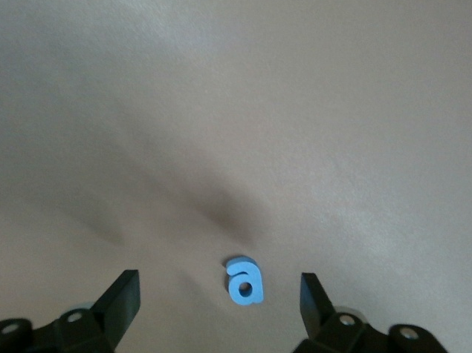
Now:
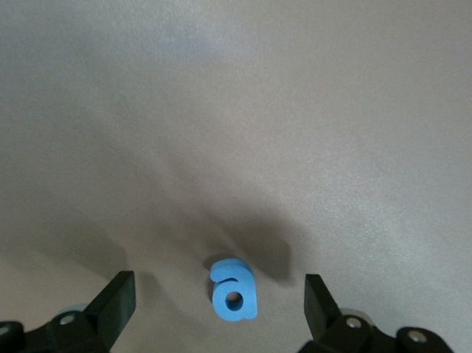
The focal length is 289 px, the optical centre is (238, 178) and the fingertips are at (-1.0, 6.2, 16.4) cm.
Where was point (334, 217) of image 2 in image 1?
[319, 222]
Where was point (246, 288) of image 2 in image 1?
[254, 279]
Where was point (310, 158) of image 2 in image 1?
[295, 172]
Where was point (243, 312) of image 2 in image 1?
[252, 298]
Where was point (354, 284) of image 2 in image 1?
[337, 273]
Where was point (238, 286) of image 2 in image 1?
[249, 278]
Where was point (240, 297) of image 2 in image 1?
[250, 286]
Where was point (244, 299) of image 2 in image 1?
[253, 288]
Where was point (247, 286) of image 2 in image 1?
[255, 278]
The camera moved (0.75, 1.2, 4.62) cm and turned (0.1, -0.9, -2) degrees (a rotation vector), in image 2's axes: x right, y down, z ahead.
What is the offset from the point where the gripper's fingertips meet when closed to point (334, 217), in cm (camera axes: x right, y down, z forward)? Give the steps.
Match in image 1: (319, 222)
Lens distortion: small, but the parallax is too slight for a reliable depth
Estimated depth ≈ 15.5 cm
Right of the camera = (x − centre x) × depth / focal length = (334 − 238) × 15.5 / 289 = 5.1 cm
Down from the camera = (y − centre y) × depth / focal length = (217 − 178) × 15.5 / 289 = 2.1 cm
Offset = (right, down, depth) − fingertips = (5.1, 2.1, 15.5) − (-1.0, 6.2, 16.4) = (6.1, -4.1, -0.9) cm
Between the fingers? no
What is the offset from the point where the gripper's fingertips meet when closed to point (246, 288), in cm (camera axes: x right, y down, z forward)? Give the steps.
Match in image 1: (254, 279)
Lens distortion: small
With the camera's turn undone = (254, 279) rotated by (-0.1, 0.9, 2) degrees = (255, 280)
Parallax in x = 255 − 246 = 9 px, too small to triangulate
Estimated depth ≈ 15.2 cm
Right of the camera = (x − centre x) × depth / focal length = (246 − 238) × 15.2 / 289 = 0.4 cm
Down from the camera = (y − centre y) × depth / focal length = (288 − 178) × 15.2 / 289 = 5.8 cm
Offset = (right, down, depth) − fingertips = (0.4, 5.8, 15.2) − (-1.0, 6.2, 16.4) = (1.4, -0.4, -1.2) cm
Between the fingers? yes
